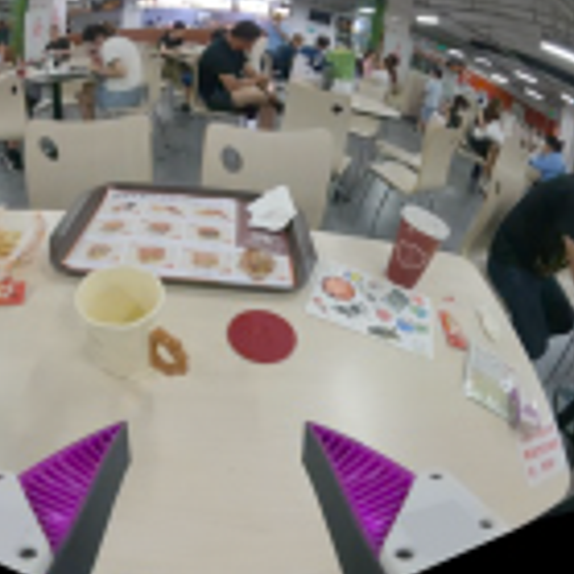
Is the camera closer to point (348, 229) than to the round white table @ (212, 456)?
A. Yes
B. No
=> B.
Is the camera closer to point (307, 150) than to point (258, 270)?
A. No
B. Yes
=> A.
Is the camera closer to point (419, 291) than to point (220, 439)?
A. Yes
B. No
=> B.
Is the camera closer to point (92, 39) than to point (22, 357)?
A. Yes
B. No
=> B.
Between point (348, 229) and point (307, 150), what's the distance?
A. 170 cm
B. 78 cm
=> A.
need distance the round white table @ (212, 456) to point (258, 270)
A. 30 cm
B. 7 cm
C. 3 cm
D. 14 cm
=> A.
